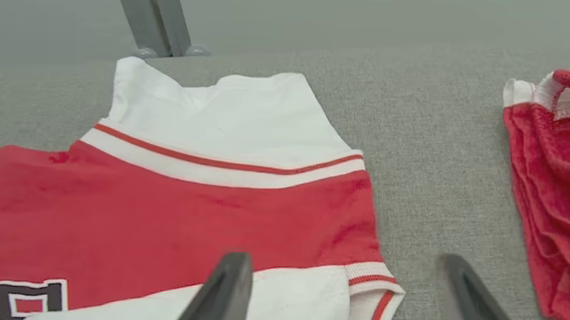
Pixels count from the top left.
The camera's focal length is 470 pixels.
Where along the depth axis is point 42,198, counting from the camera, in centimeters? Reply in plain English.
The estimated depth of point 42,198 from the camera is 25.2cm.

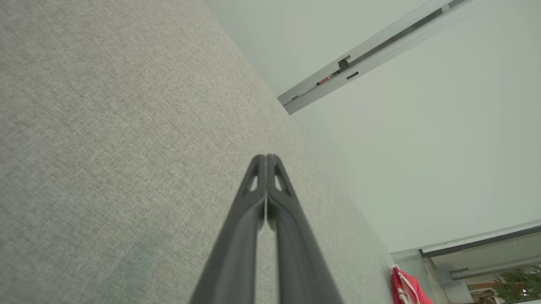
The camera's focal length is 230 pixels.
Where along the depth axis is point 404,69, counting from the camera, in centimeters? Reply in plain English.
The estimated depth of point 404,69 from the camera is 61.2cm.

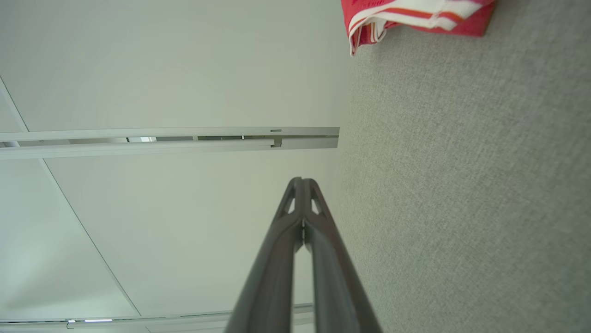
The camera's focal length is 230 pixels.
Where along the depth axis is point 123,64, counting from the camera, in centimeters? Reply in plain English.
The estimated depth of point 123,64 from the camera is 55.6cm.

